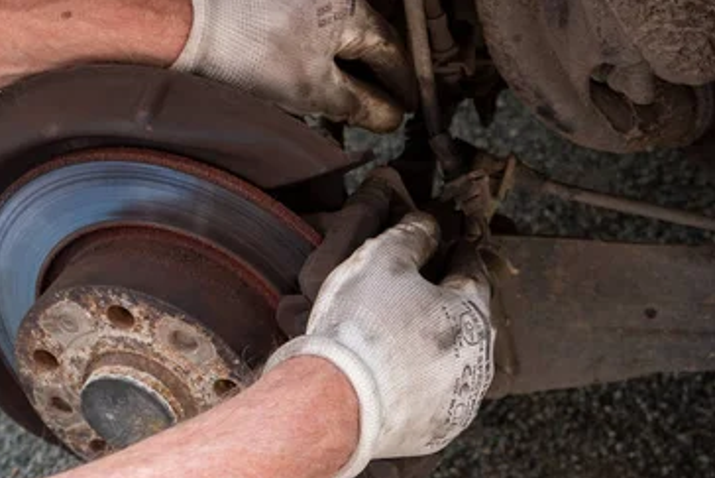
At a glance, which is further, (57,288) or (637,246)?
(637,246)

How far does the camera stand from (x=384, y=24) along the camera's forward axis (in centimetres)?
110

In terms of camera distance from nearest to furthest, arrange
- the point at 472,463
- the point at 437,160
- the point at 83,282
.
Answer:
the point at 83,282, the point at 437,160, the point at 472,463

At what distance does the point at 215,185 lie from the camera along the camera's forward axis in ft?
3.33

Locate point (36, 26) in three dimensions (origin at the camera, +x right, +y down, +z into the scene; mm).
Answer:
(-266, -176, 1036)

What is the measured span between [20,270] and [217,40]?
0.29 meters

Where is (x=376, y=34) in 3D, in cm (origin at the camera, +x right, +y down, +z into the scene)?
(2, -18, 109)

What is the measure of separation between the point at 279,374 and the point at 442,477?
59 cm

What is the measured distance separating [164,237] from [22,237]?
0.15 meters

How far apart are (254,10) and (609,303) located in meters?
0.48

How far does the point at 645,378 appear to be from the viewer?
4.84 ft

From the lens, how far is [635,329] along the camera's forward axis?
1.25 meters

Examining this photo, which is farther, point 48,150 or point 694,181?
point 694,181

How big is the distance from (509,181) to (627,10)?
0.30 metres

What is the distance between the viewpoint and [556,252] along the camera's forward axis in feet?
4.11

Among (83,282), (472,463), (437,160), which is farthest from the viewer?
(472,463)

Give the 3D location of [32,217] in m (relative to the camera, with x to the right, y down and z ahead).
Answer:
(-0.28, -0.02, 1.09)

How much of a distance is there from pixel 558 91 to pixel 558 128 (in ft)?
0.18

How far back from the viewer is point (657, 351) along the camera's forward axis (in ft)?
4.12

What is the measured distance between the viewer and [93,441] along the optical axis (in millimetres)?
1152

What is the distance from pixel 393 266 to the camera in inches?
38.4

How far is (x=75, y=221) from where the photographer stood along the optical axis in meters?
1.07
